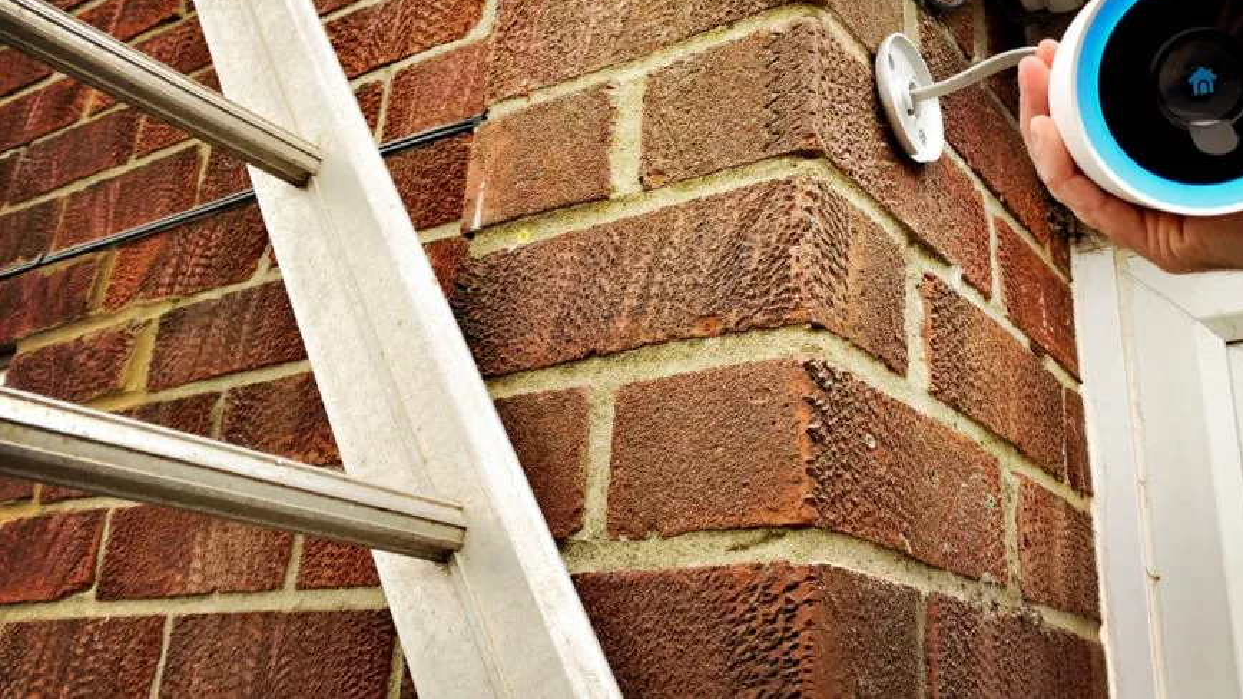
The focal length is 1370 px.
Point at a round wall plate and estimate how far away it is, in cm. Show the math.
Position in the image: (900, 99)
Edge pixels: (890, 36), (927, 161)
Apparent span = √((927 − 890)² + (161 − 36)²) = 130 px
Actual span ≈ 6.2 cm
Depth = focal length × actual span ÷ apparent span = 1370 × 6.2 ÷ 130 = 65.3 cm
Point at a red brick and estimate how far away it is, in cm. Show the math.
Position in the image: (689, 280)
Edge pixels: (456, 307), (897, 258)
Apparent span = √((897 − 456)² + (307 − 258)²) = 444 px
Actual span ≈ 19.0 cm
Depth = focal length × actual span ÷ apparent span = 1370 × 19.0 ÷ 444 = 58.6 cm
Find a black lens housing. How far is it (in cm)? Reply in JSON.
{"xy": [1205, 78], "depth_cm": 49.8}
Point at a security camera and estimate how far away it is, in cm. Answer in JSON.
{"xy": [1170, 79], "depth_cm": 50.2}
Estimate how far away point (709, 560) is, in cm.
53.3
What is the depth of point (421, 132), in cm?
79.1
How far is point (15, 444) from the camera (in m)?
0.431
